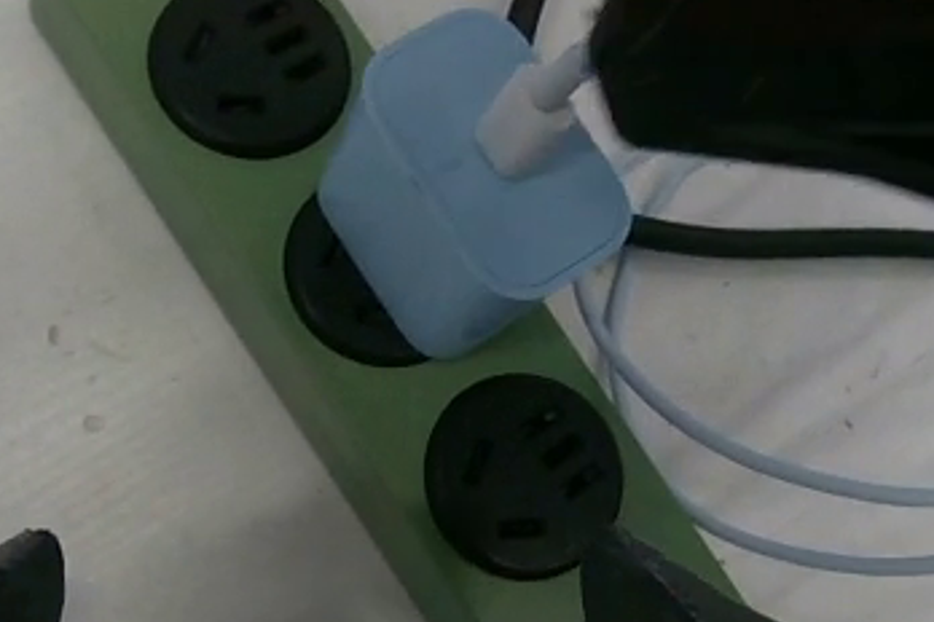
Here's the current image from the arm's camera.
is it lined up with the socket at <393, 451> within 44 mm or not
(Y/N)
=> Y.
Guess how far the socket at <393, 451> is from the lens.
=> The distance between the lens and the socket at <393, 451> is 183 mm.
